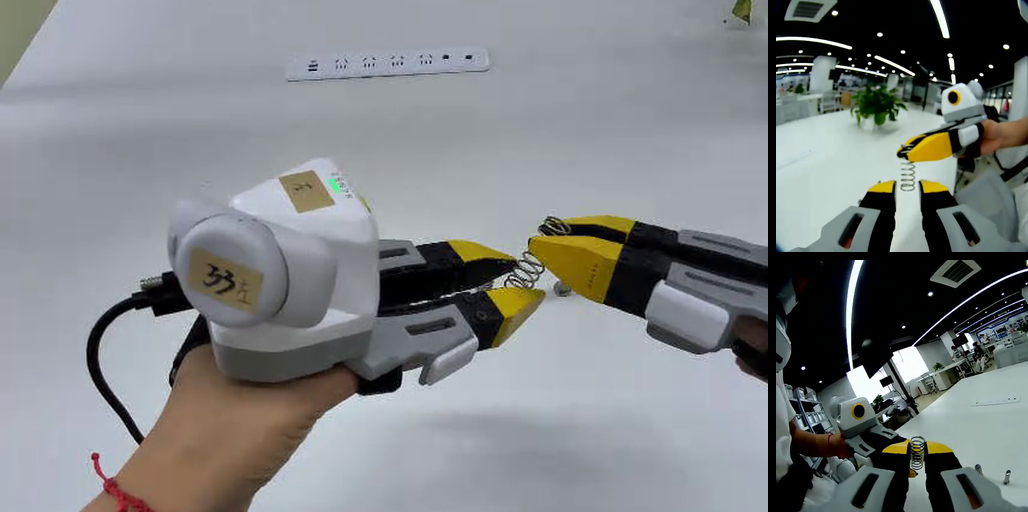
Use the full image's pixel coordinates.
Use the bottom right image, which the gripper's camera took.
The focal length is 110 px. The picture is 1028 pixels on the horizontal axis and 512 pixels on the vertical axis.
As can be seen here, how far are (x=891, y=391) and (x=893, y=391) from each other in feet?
0.267

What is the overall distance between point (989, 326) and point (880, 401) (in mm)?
7036

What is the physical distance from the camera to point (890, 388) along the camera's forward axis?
4834mm

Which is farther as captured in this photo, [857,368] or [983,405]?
[857,368]

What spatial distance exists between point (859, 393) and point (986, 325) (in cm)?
773.7

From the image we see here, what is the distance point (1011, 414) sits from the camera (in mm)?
250

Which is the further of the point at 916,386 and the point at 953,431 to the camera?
the point at 916,386

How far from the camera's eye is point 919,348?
18.643ft

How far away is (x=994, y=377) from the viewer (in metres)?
0.650

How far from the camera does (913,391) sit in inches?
207.97

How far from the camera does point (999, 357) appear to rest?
723 mm

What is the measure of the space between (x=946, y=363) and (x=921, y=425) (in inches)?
229.58

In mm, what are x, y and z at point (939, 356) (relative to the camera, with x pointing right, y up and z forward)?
(2072, 1664, 5829)

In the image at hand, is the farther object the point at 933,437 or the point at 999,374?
the point at 999,374

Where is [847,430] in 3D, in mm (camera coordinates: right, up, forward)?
(-97, -75, 164)

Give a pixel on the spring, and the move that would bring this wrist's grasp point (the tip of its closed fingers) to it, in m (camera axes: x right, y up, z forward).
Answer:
[916, 452], offset (-0.009, 0.000, -0.024)

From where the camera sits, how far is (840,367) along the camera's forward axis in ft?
13.272

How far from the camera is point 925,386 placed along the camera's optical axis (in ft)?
15.775
